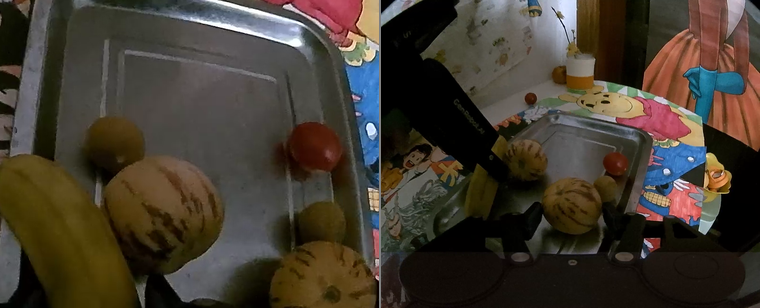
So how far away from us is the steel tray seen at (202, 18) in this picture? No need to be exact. Looking through the camera, the steel tray seen at (202, 18) is about 27 cm away.
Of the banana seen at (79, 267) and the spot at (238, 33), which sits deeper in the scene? As for the banana seen at (79, 267) and the spot at (238, 33), the farther away is the spot at (238, 33).
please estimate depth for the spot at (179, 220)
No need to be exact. In camera coordinates, the spot at (179, 220) has a depth of 16 cm.
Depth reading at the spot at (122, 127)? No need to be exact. In camera coordinates, the spot at (122, 127) has a depth of 19 cm.
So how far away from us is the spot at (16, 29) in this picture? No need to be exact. The camera depth at the spot at (16, 29) is 22 cm.
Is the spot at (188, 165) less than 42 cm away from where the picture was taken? Yes
